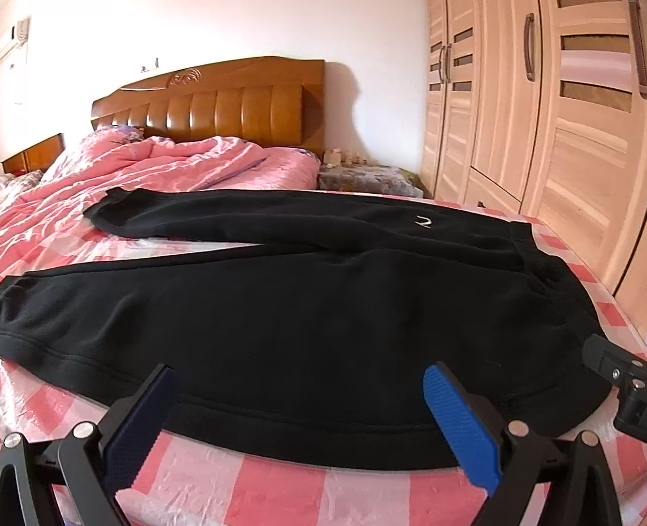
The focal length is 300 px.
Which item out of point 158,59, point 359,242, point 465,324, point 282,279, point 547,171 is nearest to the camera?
point 465,324

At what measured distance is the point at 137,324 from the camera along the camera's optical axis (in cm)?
25.2

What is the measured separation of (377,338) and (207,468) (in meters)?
0.17

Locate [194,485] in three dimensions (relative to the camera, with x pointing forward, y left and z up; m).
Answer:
(0.143, 0.083, -0.146)

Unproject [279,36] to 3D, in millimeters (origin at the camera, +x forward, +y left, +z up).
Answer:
(1423, 234, 1390)

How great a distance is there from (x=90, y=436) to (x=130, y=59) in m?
2.49

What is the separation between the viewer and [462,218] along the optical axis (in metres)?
0.48

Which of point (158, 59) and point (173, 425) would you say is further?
point (158, 59)

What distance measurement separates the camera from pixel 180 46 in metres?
1.45

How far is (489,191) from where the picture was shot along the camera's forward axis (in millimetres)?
866

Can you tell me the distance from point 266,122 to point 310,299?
1.55 meters

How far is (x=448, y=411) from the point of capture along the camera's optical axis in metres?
0.09

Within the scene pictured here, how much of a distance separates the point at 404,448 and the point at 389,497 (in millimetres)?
36

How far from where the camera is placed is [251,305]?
0.929 ft

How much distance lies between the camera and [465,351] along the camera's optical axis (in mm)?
234

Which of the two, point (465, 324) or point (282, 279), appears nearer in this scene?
point (465, 324)

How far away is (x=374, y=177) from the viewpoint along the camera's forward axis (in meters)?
1.52

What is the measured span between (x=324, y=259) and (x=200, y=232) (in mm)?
193

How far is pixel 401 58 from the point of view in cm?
144.0

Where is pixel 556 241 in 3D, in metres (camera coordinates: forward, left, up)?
(0.480, -0.484, 0.054)

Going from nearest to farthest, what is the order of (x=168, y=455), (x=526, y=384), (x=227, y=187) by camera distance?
(x=168, y=455)
(x=526, y=384)
(x=227, y=187)

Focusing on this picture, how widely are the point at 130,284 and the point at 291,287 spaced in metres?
0.20

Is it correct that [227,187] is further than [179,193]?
Yes
